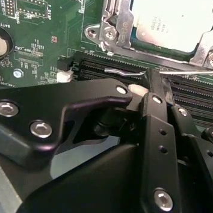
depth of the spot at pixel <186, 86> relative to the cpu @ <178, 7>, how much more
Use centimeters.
3.7
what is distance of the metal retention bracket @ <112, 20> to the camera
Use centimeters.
14.7
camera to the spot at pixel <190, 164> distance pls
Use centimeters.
9.2
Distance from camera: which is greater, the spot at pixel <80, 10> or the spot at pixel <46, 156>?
spot at pixel <80, 10>
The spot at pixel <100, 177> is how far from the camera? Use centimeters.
7.2
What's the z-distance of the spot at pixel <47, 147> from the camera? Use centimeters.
6.9
